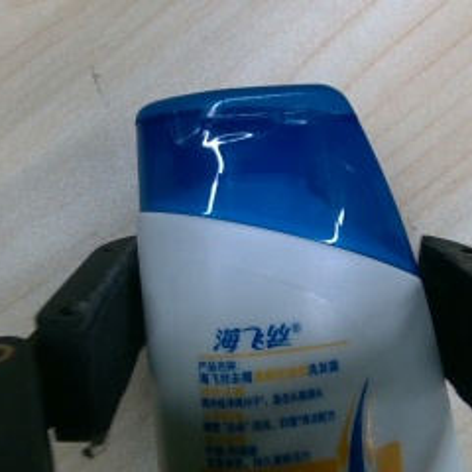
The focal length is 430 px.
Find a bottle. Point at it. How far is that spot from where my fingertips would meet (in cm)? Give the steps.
Where the fingertips would meet: at (280, 264), depth ≈ 11.4 cm
Bottle: at (297, 374), depth ≈ 7.1 cm
Ahead = object depth - fingertip depth = 7.1 - 11.4 = -4.3 cm
Right of the fingertips ≈ -0.1 cm
Down from the fingertips ≈ 1.5 cm
Straight-line distance = √(ahead² + right² + down²) = √((-4.3)² + (-0.1)² + 1.5²) = 4.6 cm
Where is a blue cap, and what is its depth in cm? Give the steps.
Pixel: (256, 154)
Opposite edges: (138, 127), (386, 183)
Size in the image = √((386 - 138)² + (183 - 127)²) = 254 px
Physical size ≈ 4.5 cm
Distance = focal length · physical size / size in the image = 430 · 4.5 / 254 = 7.6 cm
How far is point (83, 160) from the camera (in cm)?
10.7
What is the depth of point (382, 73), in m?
0.107
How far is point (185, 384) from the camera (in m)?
0.073
